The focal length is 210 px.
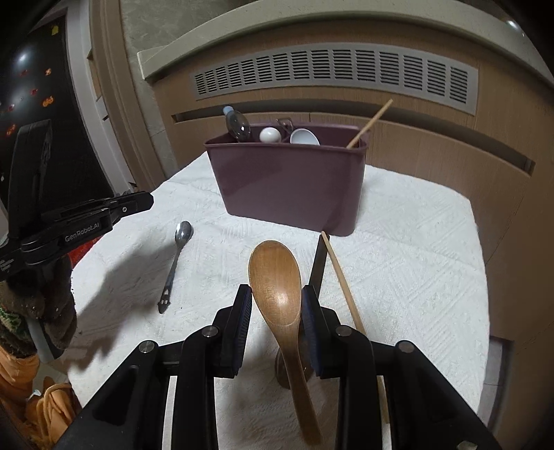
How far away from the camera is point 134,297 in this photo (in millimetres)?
212

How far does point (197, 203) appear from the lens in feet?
1.10

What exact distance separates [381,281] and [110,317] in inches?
12.48

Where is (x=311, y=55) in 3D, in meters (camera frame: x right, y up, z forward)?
(0.059, 0.299, 0.259)

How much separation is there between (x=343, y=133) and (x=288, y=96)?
0.18 metres

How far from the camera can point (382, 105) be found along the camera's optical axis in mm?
266

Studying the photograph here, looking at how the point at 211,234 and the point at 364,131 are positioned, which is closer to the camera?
the point at 364,131

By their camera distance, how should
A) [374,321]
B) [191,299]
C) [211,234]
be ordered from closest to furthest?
[374,321], [191,299], [211,234]

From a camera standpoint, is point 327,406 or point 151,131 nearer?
point 327,406

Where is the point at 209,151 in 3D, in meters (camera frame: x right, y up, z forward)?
(-0.080, 0.101, 0.234)

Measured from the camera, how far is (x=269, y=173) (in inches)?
8.73

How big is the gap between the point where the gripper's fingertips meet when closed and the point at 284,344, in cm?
3.2

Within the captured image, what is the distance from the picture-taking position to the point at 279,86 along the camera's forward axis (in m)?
0.33

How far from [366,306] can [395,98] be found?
12.00 inches

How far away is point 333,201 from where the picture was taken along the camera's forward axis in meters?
0.21

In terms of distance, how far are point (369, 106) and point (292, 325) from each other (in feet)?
1.13

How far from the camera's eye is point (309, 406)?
0.09m

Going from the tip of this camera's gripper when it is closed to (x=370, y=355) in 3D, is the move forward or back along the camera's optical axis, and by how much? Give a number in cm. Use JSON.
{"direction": "back", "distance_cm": 6.7}

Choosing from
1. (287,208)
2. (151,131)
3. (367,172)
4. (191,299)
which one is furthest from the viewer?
(151,131)

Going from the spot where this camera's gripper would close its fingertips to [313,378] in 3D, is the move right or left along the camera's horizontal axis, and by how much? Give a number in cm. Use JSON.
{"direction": "right", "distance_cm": 2.8}

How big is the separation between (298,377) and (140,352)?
3.33 inches

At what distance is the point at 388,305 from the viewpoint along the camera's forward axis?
0.17 meters

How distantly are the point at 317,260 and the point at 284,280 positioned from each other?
0.09 meters

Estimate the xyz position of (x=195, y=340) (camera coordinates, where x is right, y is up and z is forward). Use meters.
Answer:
(-0.031, -0.041, 0.071)

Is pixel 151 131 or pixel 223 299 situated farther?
pixel 151 131

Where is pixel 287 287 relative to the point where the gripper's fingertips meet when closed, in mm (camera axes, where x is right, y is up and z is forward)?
(6, 3, 2)

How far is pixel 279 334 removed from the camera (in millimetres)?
116
